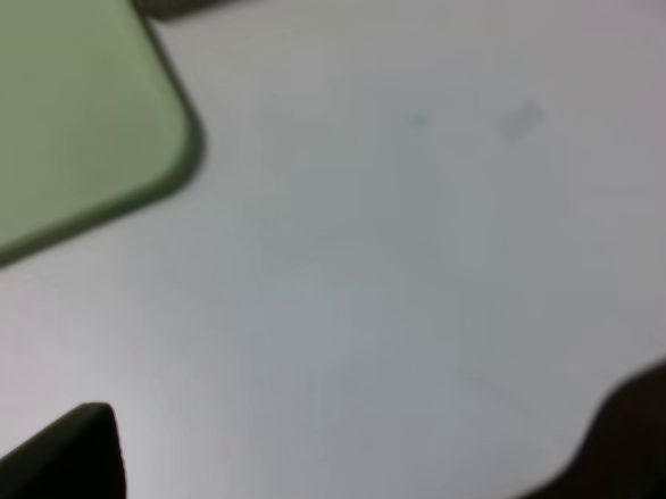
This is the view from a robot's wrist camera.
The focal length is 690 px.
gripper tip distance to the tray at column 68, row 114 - 0.292 m
